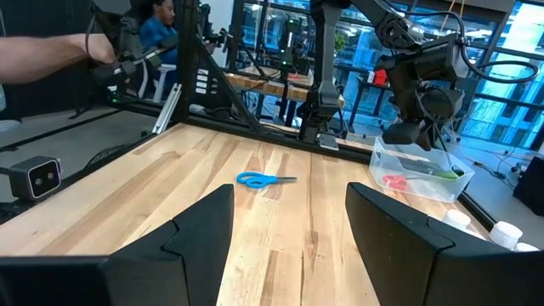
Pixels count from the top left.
Lateral shift needed to align the end effector with the blue scissors?
4.5 cm to the left
Given the gripper's current pointing direction, how far ahead of the fingertips is the blue scissors?
38.8 cm
